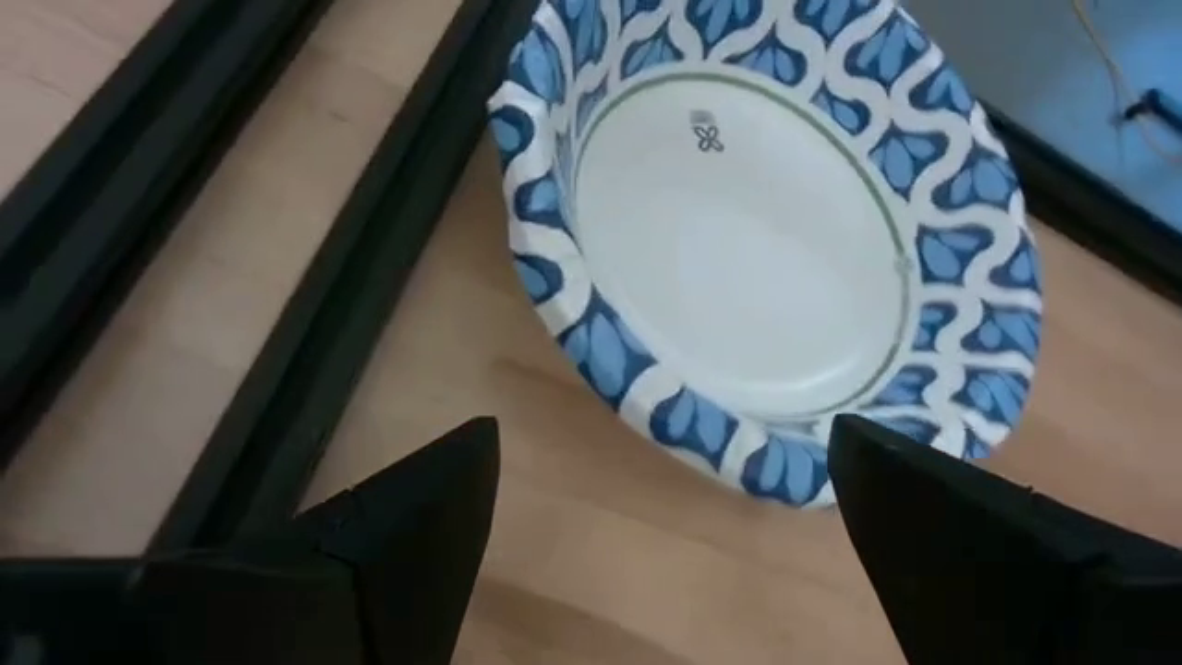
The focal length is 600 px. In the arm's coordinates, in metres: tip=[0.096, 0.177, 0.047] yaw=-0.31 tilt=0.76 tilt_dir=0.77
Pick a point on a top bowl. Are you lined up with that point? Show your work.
Top bowl: at (778, 259)
Where the gripper would land if lowered straight down: (542, 470)
Offset right in the picture ~ 0.082 m
Offset up in the picture ~ 0.075 m
Picture right, in the arm's axes = (cos(yaw), sin(yaw)) = (cos(-0.31), sin(-0.31)) = (0.952, -0.305)
Picture up, in the arm's axes = (-sin(yaw), cos(yaw)) = (0.305, 0.952)
Move = offset right * picture right + offset up * picture up = 0.082 * (0.952, -0.305) + 0.075 * (0.305, 0.952) = (0.101, 0.046) m
Target = tip + move = (0.096, 0.177) + (0.101, 0.046) = (0.197, 0.223) m
Length of the move = sqrt(0.101**2 + 0.046**2) = 0.111 m
Lined up (within 0.02 m)? 0.111 >= 0.02, so no
